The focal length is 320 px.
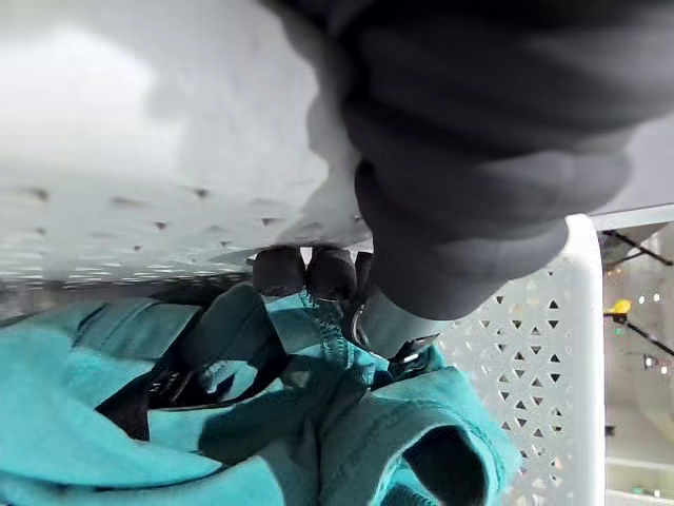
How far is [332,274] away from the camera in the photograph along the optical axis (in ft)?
0.362

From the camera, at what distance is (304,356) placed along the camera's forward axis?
0.122 meters

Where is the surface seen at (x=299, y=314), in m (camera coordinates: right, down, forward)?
(-0.017, 0.019, 0.119)

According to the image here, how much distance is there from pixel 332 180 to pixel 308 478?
0.302ft

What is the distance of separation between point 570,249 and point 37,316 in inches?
9.47

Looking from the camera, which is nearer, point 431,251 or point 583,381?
point 431,251

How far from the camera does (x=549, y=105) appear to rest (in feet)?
0.132

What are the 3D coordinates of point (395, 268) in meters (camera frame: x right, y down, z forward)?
(0.011, 0.001, 0.069)

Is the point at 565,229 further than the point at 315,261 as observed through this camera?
No

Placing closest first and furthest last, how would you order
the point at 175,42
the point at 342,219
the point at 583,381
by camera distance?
1. the point at 175,42
2. the point at 342,219
3. the point at 583,381

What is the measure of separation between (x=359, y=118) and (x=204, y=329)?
0.117 metres

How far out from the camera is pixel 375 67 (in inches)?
1.88

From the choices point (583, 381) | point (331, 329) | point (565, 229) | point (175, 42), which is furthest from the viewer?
point (583, 381)

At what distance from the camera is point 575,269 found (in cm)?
17.5

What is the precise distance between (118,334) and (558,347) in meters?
0.221

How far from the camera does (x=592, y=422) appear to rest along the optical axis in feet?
0.579

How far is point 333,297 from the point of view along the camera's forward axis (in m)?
0.110

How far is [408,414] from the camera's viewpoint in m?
0.099

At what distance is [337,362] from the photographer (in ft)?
0.396

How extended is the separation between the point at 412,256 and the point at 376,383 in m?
0.073

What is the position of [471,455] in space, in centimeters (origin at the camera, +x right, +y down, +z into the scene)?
(4.1, 6.3, 10.5)

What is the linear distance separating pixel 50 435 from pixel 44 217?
6.0 cm

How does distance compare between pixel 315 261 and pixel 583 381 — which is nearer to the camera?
pixel 315 261
